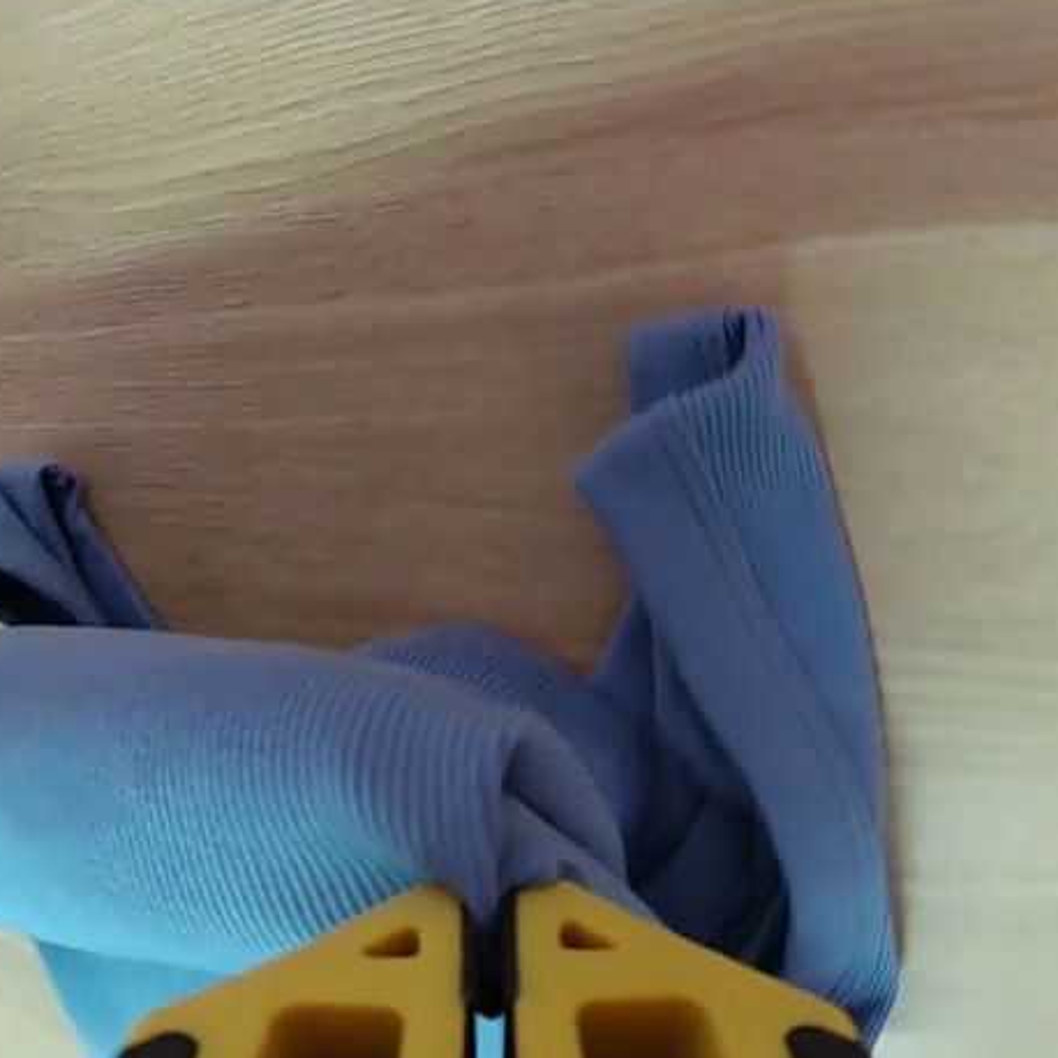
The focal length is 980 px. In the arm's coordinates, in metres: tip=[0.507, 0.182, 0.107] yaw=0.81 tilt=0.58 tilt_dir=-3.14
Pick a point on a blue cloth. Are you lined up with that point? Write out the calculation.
Blue cloth: pixel (146, 798)
Going straight down, the gripper lands at: (685, 693)
Gap right in the image ≈ -0.045 m
Gap up in the image ≈ 0.005 m, after correcting for the viewing angle (in raw pixels, the point is below the landing spot)
Image right, in the arm's axes = (cos(yaw), sin(yaw)) = (cos(0.81), sin(0.81)) = (0.689, 0.724)
Image up, in the arm's axes = (-sin(yaw), cos(yaw)) = (-0.724, 0.689)
Move = gap right * image right + gap up * image up = -0.045 * (0.689, 0.724) + 0.005 * (-0.724, 0.689) = (-0.035, -0.029) m
Goal = tip + move = (0.507, 0.182) + (-0.035, -0.029) = (0.472, 0.153) m
Distance to move = sqrt((-0.035)^2 + (-0.029)^2) = 0.045 m
Lined up (within 0.02 m)? 0.045 >= 0.02, so no
